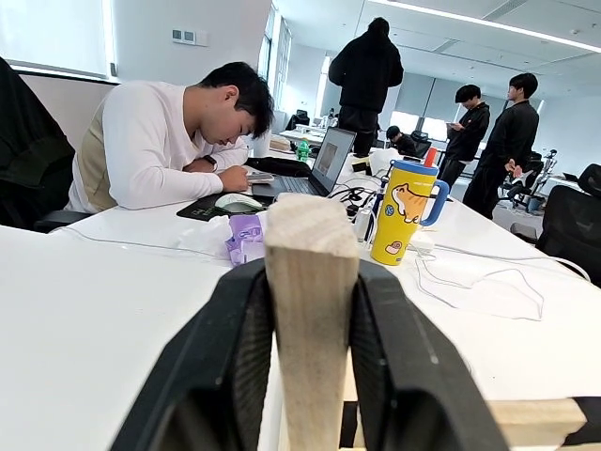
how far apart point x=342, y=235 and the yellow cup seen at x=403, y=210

Around 20.9 in.

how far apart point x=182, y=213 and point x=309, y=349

Around 27.4 in.

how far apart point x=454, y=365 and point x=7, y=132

Around 53.4 in.

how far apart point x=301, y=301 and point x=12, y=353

Around 15.2 in.

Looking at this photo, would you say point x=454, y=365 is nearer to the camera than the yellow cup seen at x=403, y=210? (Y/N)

Y.

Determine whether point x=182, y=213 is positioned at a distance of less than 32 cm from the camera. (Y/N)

N.

